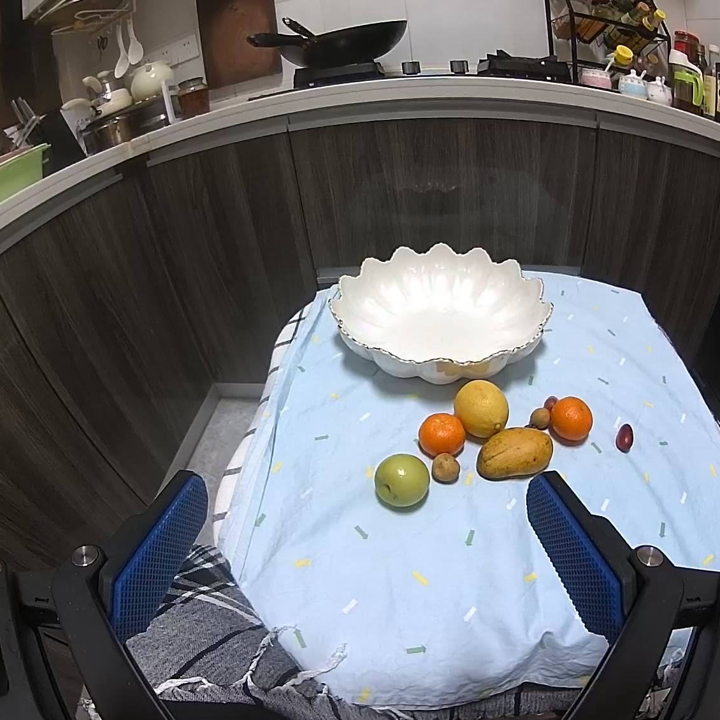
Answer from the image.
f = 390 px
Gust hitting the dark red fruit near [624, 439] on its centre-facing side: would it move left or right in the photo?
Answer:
Right.
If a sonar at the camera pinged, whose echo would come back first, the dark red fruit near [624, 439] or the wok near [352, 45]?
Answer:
The dark red fruit.
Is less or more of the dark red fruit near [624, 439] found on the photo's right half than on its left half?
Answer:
More.
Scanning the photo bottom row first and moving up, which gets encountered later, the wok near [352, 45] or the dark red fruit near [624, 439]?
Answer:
The wok.
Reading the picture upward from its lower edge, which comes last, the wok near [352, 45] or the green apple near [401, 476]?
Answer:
The wok.
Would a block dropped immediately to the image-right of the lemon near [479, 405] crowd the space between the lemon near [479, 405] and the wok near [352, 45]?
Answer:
No.
